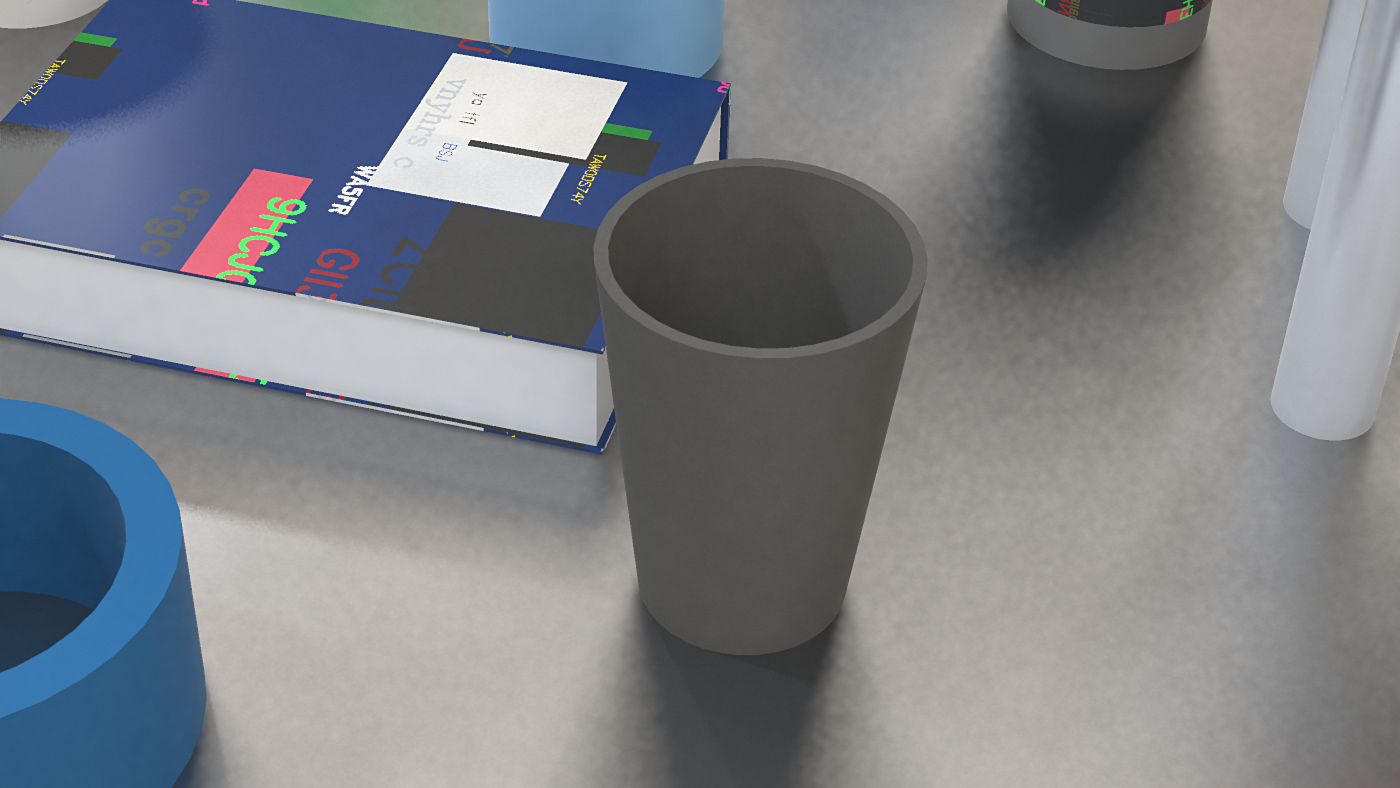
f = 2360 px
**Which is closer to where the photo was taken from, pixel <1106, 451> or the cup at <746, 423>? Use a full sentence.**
Comparing pixel <1106, 451> and the cup at <746, 423>, the smaller distance from the camera belongs to the cup at <746, 423>.

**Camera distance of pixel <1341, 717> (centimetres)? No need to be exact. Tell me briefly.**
In camera coordinates, pixel <1341, 717> has a depth of 52 cm.

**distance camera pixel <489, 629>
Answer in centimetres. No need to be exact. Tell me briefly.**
The scene depth at pixel <489, 629> is 53 cm.

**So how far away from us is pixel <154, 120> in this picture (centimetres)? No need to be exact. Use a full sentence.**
In this image, the depth of pixel <154, 120> is roughly 63 cm.

